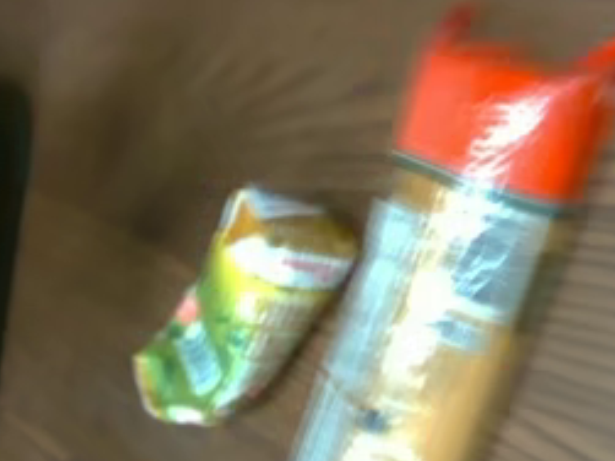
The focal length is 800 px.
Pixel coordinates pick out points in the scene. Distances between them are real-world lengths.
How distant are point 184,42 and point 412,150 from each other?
0.22m

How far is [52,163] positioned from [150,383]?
0.823 feet

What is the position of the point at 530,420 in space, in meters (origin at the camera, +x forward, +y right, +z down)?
(0.308, 0.089, 0.076)

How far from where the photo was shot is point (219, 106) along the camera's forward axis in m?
0.46

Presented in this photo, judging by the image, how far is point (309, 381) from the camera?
393 millimetres

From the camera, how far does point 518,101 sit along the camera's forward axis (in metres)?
0.29

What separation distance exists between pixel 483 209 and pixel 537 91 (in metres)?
0.04

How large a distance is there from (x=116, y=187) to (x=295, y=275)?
0.714 feet

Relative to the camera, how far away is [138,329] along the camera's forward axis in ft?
1.64

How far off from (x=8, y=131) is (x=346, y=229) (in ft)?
1.13

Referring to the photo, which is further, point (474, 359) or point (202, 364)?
point (202, 364)

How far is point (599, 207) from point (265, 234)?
0.458 ft

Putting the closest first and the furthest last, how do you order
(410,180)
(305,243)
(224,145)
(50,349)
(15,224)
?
(410,180) → (305,243) → (224,145) → (50,349) → (15,224)

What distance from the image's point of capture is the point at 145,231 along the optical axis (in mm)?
504

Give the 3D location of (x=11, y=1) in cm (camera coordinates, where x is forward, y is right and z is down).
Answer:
(66.2, -23.6, -18.1)

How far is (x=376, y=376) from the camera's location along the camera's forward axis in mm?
316

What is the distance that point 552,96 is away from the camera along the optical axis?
0.925 ft

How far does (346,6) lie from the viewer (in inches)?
15.76

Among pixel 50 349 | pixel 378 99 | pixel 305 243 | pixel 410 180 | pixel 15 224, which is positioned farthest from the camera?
pixel 15 224

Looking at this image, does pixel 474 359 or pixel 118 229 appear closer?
pixel 474 359

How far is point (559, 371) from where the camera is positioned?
0.30m

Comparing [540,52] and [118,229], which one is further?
[118,229]

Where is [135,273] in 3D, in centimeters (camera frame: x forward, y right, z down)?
(50.7, -10.7, 2.8)
